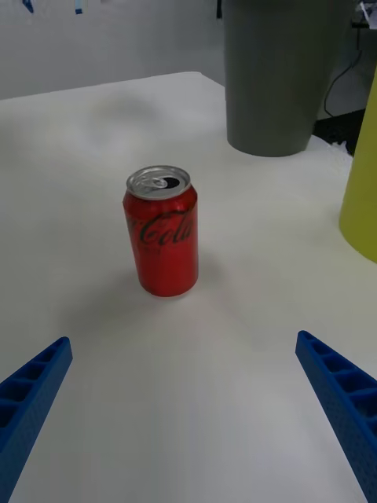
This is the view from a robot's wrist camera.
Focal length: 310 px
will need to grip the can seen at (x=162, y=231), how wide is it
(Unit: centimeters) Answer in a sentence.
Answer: A gripper closing on the can seen at (x=162, y=231) needs an opening of about 6.3 centimetres.
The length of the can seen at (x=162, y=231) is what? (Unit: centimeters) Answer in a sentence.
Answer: At full length, the can seen at (x=162, y=231) measures close to 13.0 centimetres.
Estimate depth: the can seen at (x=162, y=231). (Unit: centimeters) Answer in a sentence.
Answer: From the lens, the can seen at (x=162, y=231) is about 26.0 centimetres away.
